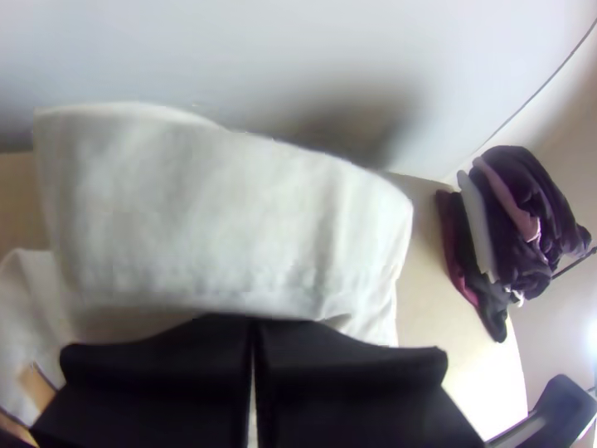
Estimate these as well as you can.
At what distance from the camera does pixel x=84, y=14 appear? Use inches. 6.2
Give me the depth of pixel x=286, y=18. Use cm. 27.1
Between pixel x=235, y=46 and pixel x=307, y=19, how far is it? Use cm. 9.4
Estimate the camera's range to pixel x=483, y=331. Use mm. 393
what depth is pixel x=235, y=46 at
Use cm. 28.3
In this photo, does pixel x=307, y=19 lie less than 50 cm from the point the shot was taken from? Yes.
